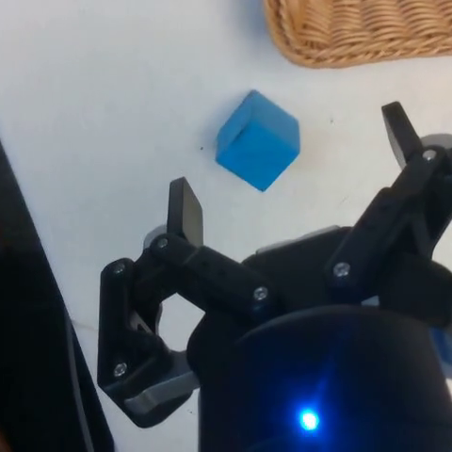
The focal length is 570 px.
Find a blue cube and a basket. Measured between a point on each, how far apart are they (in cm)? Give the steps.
Blue cube: pixel (259, 138), depth ≈ 43.7 cm
Basket: pixel (318, 33), depth ≈ 38.2 cm
Offset in the image plane ≈ 6.9 cm
Depth offset = 43.7 − 38.2 = 5.5 cm
Total distance = √(offset in the image plane² + depth offset²) = √(6.9² + 5.5²) = 8.8 cm
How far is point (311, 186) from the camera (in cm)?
52.0
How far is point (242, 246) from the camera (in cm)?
57.2
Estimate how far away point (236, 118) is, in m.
0.462
